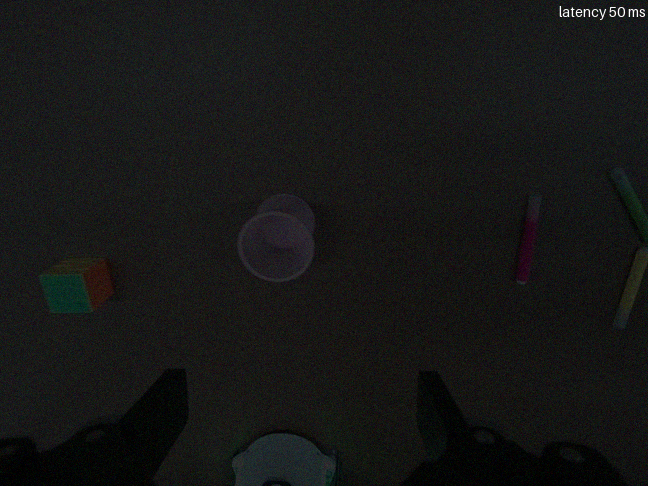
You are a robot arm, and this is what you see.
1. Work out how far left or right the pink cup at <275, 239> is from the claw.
Left by 6.3 centimeters.
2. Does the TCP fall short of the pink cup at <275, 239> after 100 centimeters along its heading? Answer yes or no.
No.
